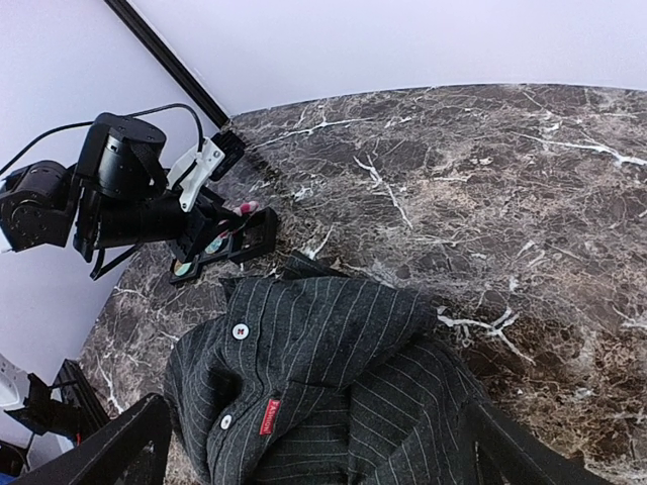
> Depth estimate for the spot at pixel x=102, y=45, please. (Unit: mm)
~588 millimetres
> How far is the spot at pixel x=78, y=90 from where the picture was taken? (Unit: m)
~0.569 metres
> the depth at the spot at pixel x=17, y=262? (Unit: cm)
~51.6 centimetres
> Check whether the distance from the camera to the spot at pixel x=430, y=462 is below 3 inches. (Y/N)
N
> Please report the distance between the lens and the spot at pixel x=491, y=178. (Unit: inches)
~14.0 inches
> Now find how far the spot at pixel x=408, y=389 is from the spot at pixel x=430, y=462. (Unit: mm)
~55 millimetres
